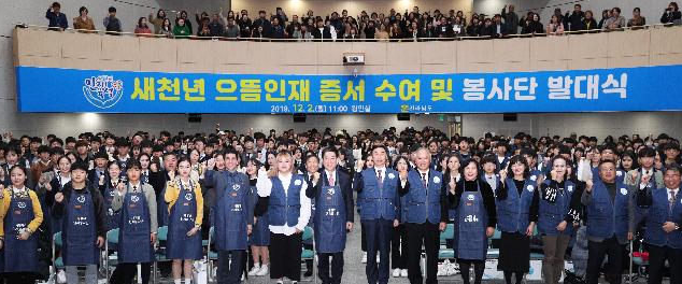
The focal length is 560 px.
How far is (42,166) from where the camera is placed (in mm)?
9280

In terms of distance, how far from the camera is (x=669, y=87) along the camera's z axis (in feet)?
52.4

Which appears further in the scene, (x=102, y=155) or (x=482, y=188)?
(x=102, y=155)

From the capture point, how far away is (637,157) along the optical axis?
9.67 metres

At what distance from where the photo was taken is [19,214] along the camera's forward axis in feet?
22.1

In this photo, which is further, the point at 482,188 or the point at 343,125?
the point at 343,125

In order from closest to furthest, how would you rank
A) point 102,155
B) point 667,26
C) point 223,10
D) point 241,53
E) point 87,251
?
1. point 87,251
2. point 102,155
3. point 667,26
4. point 241,53
5. point 223,10

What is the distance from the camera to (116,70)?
17.4 meters

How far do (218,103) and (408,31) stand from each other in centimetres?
719

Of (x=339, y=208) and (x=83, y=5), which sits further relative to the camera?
(x=83, y=5)

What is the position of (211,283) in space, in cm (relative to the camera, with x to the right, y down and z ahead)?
(-179, 195, 774)

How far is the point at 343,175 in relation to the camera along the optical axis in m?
7.12

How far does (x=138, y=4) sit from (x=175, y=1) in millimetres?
1931

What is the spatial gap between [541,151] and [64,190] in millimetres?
10054

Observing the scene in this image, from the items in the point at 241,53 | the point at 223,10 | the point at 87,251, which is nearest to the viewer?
the point at 87,251

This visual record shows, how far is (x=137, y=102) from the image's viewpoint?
58.2ft

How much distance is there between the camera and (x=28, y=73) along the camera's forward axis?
51.8ft

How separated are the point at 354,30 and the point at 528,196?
1390 cm

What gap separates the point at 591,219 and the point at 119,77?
582 inches

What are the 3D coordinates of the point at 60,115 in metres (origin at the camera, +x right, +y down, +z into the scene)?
(-8.49, -0.80, 17.03)

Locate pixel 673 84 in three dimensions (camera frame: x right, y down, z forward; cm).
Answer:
(939, -162, 1588)

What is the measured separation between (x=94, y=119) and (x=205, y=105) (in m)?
3.50

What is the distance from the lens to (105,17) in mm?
18220
